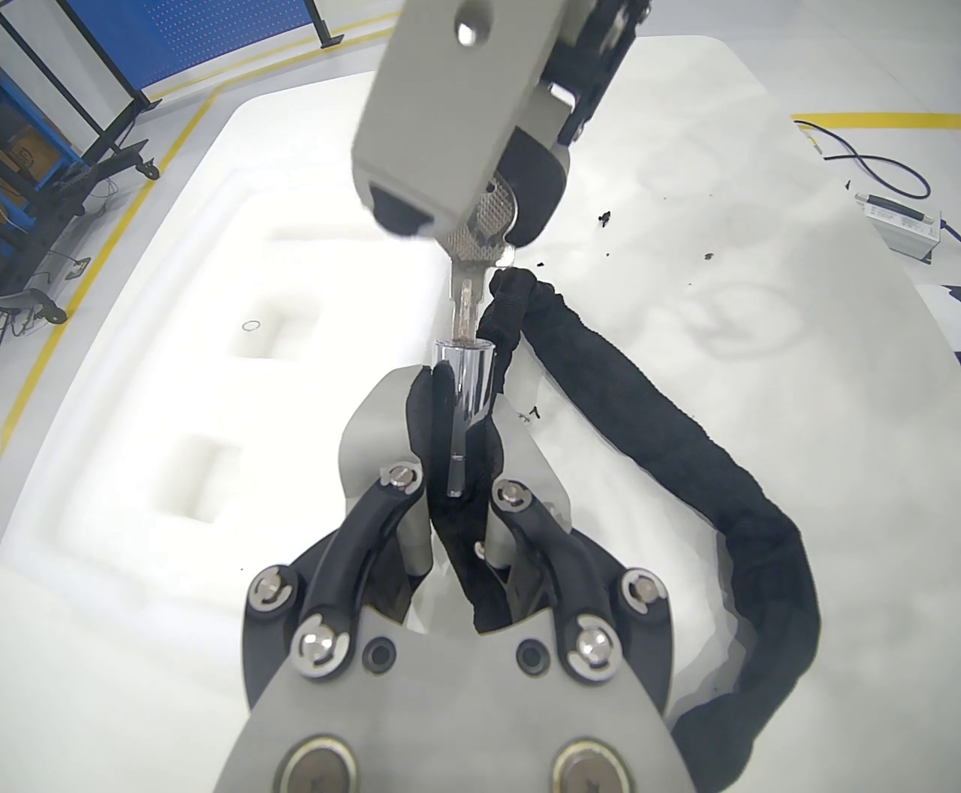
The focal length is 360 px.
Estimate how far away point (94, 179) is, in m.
1.713
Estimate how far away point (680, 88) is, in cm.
32.4
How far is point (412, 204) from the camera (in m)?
0.077
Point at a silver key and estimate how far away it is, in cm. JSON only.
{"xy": [475, 246], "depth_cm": 9.5}
